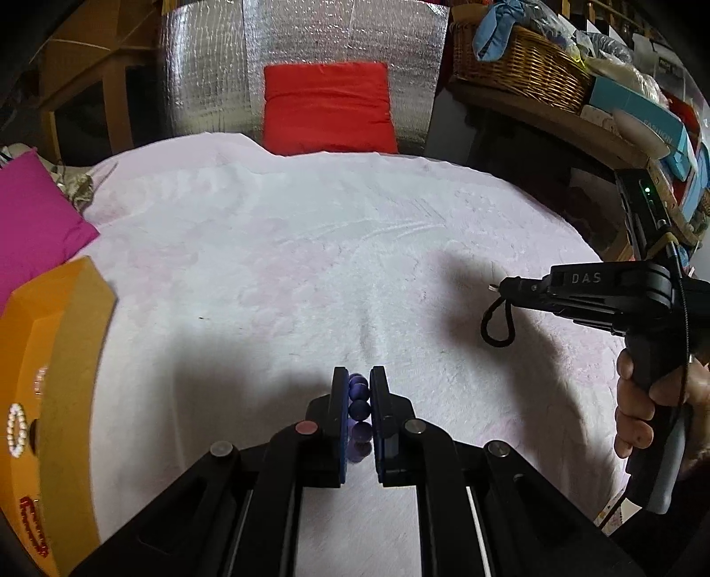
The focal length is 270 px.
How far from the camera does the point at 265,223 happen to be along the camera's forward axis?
12.41 inches

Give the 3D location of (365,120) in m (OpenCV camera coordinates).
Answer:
(0.034, -0.537, 0.665)

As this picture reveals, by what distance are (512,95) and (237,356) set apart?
820mm

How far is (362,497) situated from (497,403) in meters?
0.120

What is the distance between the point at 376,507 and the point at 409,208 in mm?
358

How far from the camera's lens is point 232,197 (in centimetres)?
37.1

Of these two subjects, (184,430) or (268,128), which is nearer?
(184,430)

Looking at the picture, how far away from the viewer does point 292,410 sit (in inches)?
6.68

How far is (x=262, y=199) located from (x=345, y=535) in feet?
1.331

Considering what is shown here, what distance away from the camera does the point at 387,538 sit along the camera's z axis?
0.384 ft

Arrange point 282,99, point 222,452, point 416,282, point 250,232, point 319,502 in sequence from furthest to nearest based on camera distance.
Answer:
point 282,99
point 250,232
point 416,282
point 319,502
point 222,452

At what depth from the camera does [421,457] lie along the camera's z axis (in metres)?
0.067

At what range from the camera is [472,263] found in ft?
0.949

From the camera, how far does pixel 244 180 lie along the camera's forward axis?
16.04 inches

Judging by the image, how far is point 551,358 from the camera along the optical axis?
0.207 meters

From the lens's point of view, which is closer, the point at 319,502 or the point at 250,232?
the point at 319,502

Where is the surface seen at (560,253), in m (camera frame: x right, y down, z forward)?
(0.340, -0.085, 0.349)
